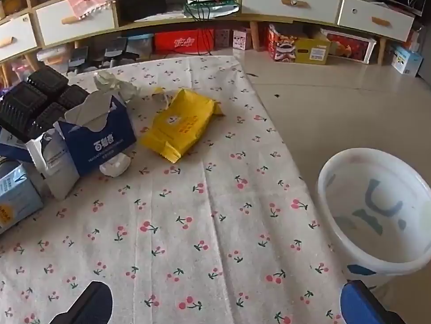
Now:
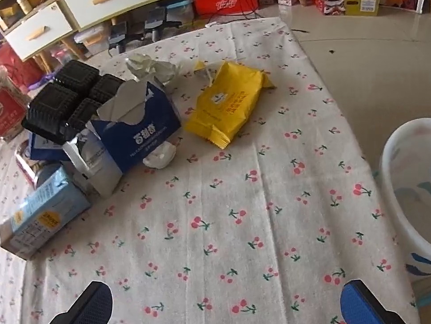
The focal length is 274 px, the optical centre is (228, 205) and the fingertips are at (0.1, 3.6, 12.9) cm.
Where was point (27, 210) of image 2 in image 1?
out of view
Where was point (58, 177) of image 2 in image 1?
[17, 173]
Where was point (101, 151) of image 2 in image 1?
[62, 152]
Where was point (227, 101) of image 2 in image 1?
[181, 123]
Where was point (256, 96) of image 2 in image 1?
[207, 121]
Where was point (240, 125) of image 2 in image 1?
[191, 144]
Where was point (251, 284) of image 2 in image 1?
[197, 282]
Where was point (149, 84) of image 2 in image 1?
[113, 98]
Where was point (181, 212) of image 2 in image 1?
[131, 217]
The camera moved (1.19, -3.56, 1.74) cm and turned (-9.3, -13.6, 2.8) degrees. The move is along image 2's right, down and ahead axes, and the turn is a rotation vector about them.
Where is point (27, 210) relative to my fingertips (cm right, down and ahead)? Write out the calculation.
Match in image 1: out of view, so can't triangulate
Depth: about 24.0 cm
Right of the camera: about -21.9 cm
Down from the camera: about 0.6 cm
From the fingertips = (right, down, depth) - fingertips = (-21.9, 0.6, 24.0) - (0.1, 3.6, 12.9) = (-22.0, -3.0, 11.1) cm
Between the fingers? no
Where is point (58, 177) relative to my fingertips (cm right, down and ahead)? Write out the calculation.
Match in image 1: (17, 173)
Lens distortion: too large to triangulate
Depth: about 25.4 cm
Right of the camera: about -18.3 cm
Down from the camera: about -3.0 cm
From the fingertips = (right, down, depth) - fingertips = (-18.3, -3.0, 25.4) - (0.1, 3.6, 12.9) = (-18.4, -6.6, 12.5) cm
Between the fingers? no
